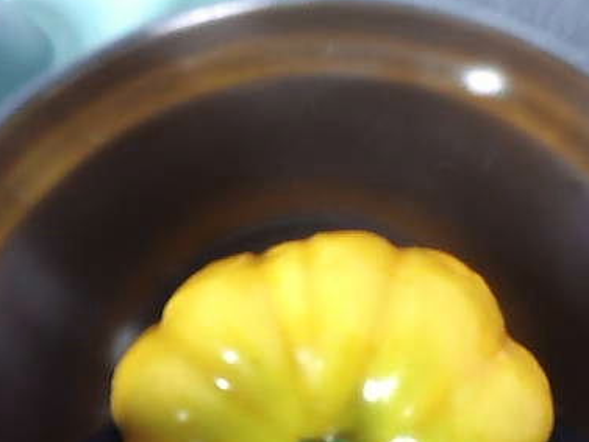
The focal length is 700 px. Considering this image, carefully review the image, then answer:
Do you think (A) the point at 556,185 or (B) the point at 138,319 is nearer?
(A) the point at 556,185

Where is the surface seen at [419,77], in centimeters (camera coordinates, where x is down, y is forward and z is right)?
(-2.6, 12.8, 2.2)

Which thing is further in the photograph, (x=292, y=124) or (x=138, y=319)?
(x=138, y=319)

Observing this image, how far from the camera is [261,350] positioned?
4.17 inches

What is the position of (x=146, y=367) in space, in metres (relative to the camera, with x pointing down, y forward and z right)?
(0.023, 0.112, -0.024)

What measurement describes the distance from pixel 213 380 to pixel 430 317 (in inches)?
1.36

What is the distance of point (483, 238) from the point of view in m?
0.152

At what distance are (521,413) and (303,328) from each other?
3.5 centimetres

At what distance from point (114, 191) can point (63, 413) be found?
0.182ft

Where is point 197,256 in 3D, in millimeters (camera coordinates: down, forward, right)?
(9, 170, -23)

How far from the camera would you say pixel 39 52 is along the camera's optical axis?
6.53 inches

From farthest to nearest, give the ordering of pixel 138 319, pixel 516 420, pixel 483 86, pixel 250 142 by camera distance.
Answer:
1. pixel 138 319
2. pixel 250 142
3. pixel 483 86
4. pixel 516 420

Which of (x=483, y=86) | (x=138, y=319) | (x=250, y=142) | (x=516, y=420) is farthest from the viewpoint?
(x=138, y=319)

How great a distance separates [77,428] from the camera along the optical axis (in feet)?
0.539

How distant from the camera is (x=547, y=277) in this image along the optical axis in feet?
0.476

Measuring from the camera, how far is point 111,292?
0.164m

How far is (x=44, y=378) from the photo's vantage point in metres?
0.157

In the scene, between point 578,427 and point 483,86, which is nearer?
point 483,86

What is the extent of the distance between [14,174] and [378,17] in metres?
0.067

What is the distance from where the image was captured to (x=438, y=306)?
10.7 cm

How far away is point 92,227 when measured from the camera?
146mm

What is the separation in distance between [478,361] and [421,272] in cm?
1.7

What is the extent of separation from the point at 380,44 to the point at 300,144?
32 mm
